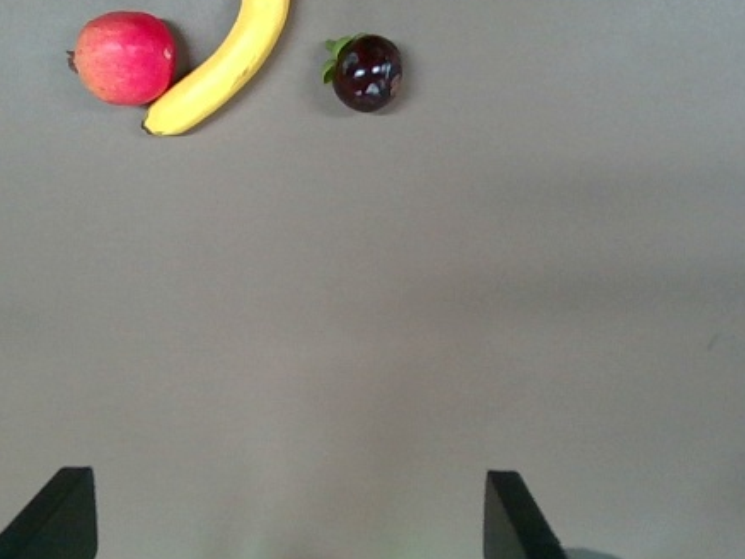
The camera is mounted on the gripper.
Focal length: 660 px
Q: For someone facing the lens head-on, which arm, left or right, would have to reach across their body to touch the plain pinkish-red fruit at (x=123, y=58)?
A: left
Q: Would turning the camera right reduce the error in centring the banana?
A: no
